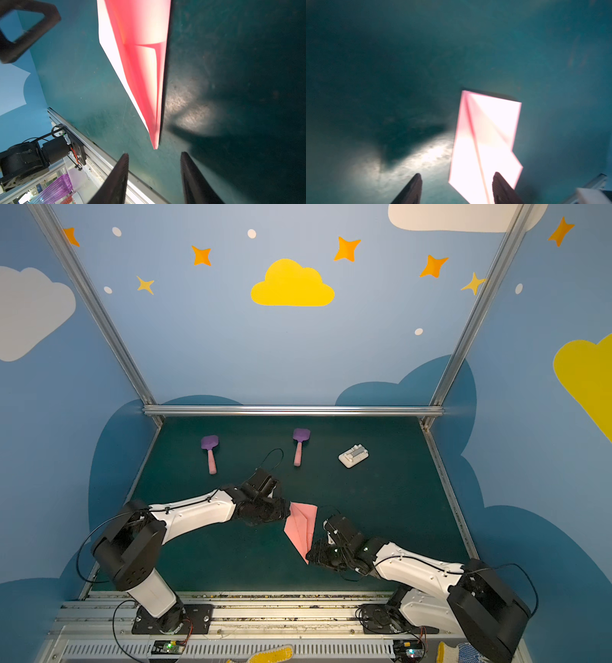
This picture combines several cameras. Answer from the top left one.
Q: sideways move needed to align with the paper plane at (x=142, y=53)? Tell me briefly.
A: 0.7 centimeters left.
Q: in the cam frame, jaws up or down toward the paper plane at (x=142, y=53)
Tell me briefly.
A: Up, in the camera frame.
Q: What is the depth gap between the gripper fingertips and the paper plane at (x=142, y=53), along the approach direction only? Tell me briefly.
A: 4.5 centimeters more.
